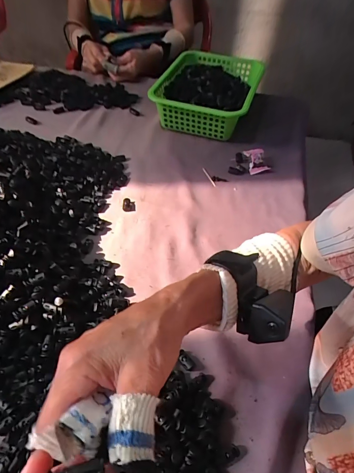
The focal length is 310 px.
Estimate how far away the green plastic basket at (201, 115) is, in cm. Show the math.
Opposite edges: (149, 88), (249, 109)
Physical size ≈ 24.7 cm
Size in the image = sqrt((249 - 149)^2 + (109 - 88)^2) = 102 px
Depth = focal length * physical size / size in the image = 310 * 24.7 / 102 = 75.1 cm
